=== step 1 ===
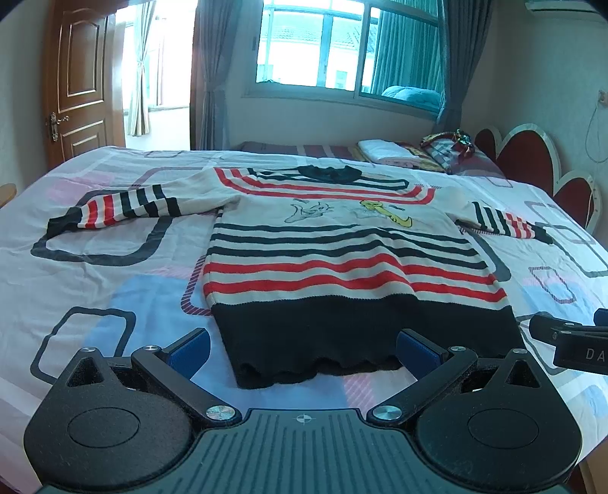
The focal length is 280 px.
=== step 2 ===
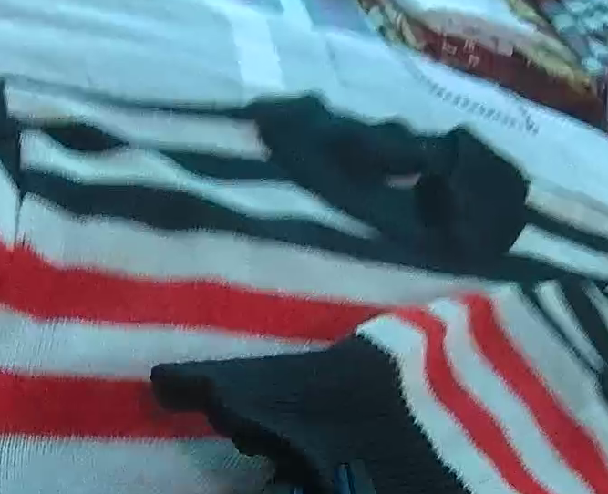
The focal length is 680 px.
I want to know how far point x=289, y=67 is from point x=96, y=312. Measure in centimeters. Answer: 21.0 cm.
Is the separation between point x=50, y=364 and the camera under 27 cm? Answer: Yes.
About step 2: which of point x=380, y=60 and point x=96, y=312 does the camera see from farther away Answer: Point x=380, y=60.
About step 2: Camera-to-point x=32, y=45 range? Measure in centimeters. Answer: 26.2 cm.
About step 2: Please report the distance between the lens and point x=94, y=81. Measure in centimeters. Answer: 26.0 cm.
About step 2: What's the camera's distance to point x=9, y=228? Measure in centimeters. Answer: 17.9 cm.
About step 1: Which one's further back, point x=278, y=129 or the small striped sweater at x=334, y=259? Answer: Point x=278, y=129.
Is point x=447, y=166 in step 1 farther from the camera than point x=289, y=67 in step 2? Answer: Yes.
